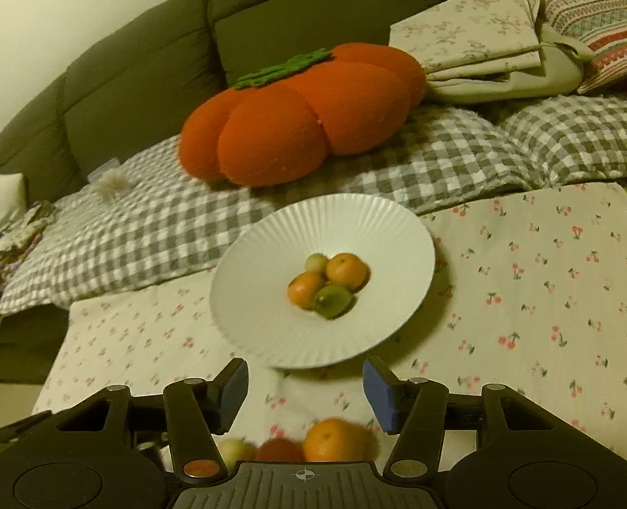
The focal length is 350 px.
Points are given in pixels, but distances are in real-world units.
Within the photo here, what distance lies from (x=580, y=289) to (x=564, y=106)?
300 mm

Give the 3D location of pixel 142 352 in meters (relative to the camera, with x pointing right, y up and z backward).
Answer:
(-0.195, -0.110, -0.360)

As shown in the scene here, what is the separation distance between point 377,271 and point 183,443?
0.895 ft

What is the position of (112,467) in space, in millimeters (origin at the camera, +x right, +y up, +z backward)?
(-37, -38, -48)

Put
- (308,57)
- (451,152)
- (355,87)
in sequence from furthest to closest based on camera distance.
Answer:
1. (308,57)
2. (451,152)
3. (355,87)

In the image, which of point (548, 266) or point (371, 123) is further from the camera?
point (371, 123)

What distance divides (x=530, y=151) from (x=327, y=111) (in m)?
0.274

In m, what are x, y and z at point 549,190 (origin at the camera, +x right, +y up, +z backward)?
(0.248, 0.072, -0.309)

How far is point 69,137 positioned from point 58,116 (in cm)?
9.9

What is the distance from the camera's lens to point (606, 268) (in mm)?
237

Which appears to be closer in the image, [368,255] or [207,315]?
[368,255]

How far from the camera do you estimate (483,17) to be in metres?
0.429

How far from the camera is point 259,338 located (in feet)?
0.928

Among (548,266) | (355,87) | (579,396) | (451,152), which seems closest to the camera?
(579,396)

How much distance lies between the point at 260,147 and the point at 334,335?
8.25 inches

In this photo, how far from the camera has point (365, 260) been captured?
0.337m

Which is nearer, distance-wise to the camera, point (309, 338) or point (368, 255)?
point (309, 338)

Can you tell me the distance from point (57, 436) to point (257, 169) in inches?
13.61

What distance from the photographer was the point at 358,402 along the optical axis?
0.242 m

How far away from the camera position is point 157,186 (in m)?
0.544

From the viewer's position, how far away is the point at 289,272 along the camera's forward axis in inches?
14.10

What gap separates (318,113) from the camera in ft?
1.170

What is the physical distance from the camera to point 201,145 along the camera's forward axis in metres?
0.400
